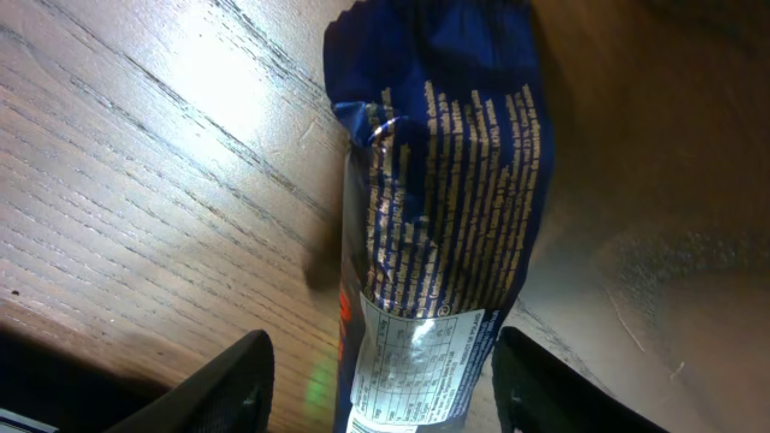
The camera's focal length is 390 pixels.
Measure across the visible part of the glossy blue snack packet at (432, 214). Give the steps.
Actual size ≈ 3.2 cm
Opposite edges: (345, 217), (541, 212)
Apparent size = √((541 − 345)² + (217 − 212)²) = 196 px
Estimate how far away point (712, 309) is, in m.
0.103
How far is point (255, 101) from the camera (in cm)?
7.8
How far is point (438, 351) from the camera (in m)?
0.077
